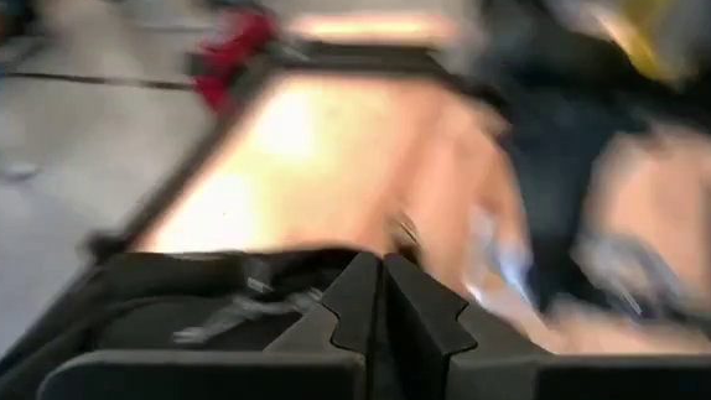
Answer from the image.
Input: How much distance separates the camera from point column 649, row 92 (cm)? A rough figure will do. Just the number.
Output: 15
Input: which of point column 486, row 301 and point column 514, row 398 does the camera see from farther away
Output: point column 486, row 301
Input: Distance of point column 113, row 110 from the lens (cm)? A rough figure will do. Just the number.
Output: 249
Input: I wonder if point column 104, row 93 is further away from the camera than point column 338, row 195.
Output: yes
